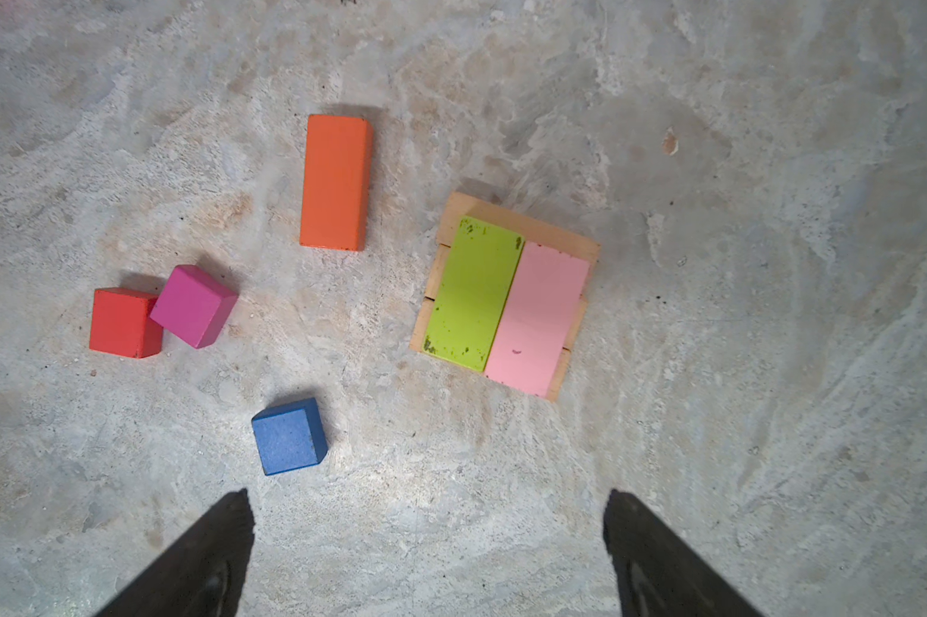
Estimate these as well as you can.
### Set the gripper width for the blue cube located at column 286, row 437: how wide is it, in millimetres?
34 millimetres

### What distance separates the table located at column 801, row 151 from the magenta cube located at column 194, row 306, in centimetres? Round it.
31 centimetres

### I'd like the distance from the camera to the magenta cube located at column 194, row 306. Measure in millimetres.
204 millimetres

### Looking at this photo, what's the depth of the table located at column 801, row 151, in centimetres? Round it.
19 centimetres

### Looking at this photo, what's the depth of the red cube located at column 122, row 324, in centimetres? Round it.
21 centimetres

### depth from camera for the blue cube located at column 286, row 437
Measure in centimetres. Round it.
20 centimetres

